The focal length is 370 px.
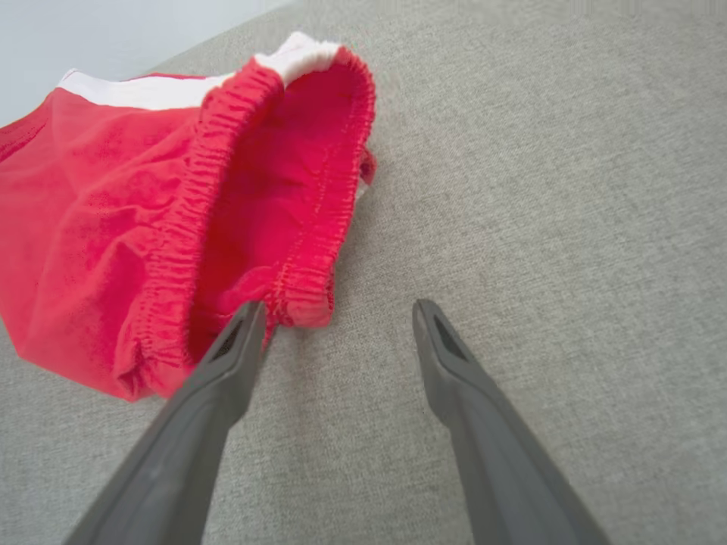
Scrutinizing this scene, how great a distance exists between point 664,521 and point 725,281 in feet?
0.239

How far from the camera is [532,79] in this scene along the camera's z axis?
0.550ft

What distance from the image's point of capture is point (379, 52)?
205mm

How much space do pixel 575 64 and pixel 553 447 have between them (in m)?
0.161

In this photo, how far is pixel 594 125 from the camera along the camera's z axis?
149 millimetres

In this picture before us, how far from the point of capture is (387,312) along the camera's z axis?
0.133 metres

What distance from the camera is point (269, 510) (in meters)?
0.117

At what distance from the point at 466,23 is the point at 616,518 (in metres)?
0.226

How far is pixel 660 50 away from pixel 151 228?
0.220m

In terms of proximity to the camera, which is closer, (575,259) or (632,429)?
(632,429)

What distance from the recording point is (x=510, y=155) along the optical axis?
15.0cm

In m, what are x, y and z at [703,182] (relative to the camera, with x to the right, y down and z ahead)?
(0.118, -0.032, 0.129)

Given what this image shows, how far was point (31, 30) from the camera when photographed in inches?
15.40

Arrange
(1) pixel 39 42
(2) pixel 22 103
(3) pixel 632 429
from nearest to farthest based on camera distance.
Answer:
(3) pixel 632 429 < (1) pixel 39 42 < (2) pixel 22 103

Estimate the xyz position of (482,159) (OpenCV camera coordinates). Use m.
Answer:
(0.048, -0.046, 0.153)

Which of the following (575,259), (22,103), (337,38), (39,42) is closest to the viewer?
(575,259)

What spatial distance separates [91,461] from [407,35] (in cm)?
25.3

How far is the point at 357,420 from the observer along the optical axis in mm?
121

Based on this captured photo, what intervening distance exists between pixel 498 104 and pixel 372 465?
15.4 cm

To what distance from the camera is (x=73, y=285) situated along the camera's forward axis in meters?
0.114

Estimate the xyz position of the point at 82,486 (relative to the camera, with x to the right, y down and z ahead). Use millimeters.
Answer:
(-105, 80, 131)

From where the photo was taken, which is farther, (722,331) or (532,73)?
(532,73)

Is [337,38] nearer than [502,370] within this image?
No
